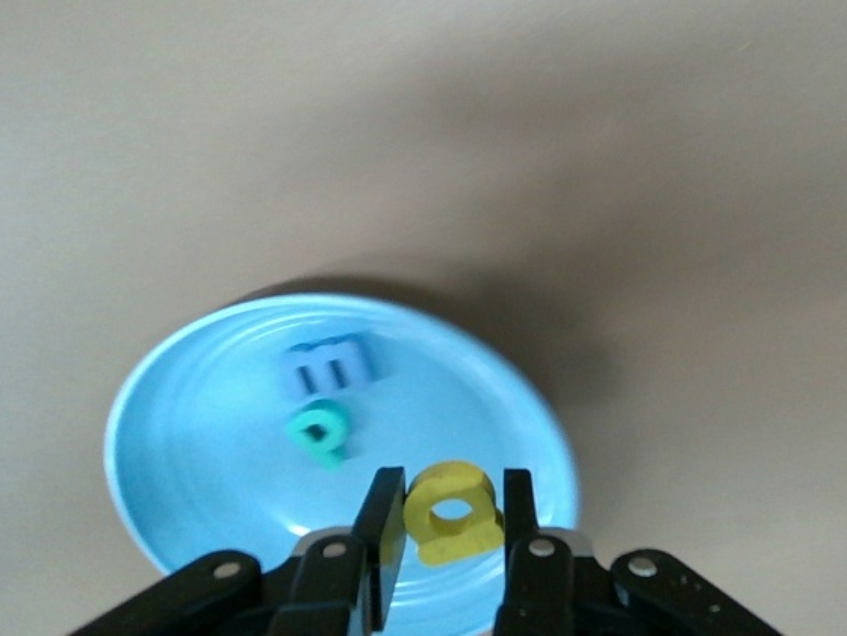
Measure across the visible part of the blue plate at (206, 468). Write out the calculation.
Actual size ~ 17.8 cm
Edges: (104, 456), (537, 395)
Size in pixels = sqrt((537 - 104)**2 + (456 - 395)**2) = 437 px
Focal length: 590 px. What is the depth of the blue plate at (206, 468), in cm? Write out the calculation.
Depth = focal length * actual size / size in pixels = 590 * 17.8 / 437 = 24.0 cm
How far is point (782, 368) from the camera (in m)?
0.242
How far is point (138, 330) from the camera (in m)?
0.243
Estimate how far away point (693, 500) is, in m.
0.270
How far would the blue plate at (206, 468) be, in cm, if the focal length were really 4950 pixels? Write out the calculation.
Depth = focal length * actual size / size in pixels = 4950 * 17.8 / 437 = 201.6 cm
